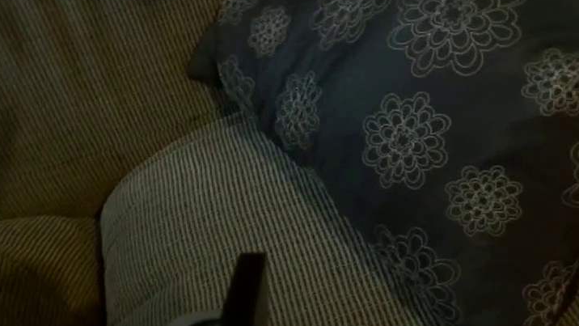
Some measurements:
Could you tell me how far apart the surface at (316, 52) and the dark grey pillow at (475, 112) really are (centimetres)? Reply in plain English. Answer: The surface at (316, 52) and the dark grey pillow at (475, 112) sit about 17.4cm from each other.
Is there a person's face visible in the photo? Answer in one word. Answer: No
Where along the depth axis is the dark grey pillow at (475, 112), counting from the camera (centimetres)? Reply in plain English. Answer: The image puts the dark grey pillow at (475, 112) at a depth of 42.4cm.
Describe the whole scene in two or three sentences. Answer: A dark pillow decorated with pale, flower-like outlines rests on a sofa covered in ribbed beige-brown fabric. The lighting is dim, and a dark gripper finger pokes in from the bottom edge.
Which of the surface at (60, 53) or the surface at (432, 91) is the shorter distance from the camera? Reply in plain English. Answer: Between the surface at (60, 53) and the surface at (432, 91), the one closer to the camera is the surface at (432, 91).
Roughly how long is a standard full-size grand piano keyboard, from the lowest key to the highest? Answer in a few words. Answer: About 1.2 metres (4 feet).
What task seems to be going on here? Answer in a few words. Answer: Possibly reaching for or arranging a pillow.
